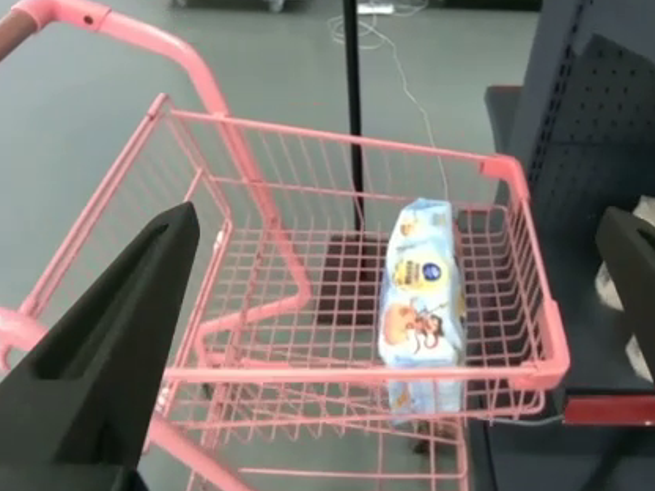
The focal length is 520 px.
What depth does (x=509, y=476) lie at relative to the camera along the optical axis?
91.3 centimetres

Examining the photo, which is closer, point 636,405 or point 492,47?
point 636,405

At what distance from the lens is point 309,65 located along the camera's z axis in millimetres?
2124

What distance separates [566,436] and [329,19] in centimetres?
201.8

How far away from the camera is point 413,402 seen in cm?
48.0

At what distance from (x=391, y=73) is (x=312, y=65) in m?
0.337

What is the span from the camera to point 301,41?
7.357 ft

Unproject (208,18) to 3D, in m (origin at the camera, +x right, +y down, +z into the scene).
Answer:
(-0.526, -1.015, 2.371)

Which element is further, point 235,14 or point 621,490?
point 235,14

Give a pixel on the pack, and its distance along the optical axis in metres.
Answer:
[422, 301], 0.493 metres

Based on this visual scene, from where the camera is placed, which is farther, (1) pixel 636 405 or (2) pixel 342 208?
(2) pixel 342 208

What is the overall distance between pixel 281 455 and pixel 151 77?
1.585 metres

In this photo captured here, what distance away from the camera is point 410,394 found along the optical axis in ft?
1.546

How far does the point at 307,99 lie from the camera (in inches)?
77.63

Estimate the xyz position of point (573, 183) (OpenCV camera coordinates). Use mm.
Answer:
(355, -89, 730)

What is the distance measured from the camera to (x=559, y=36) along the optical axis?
2.014 feet

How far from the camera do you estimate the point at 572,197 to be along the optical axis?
74.7 cm

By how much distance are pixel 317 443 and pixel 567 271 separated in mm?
590

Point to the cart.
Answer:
(350, 378)
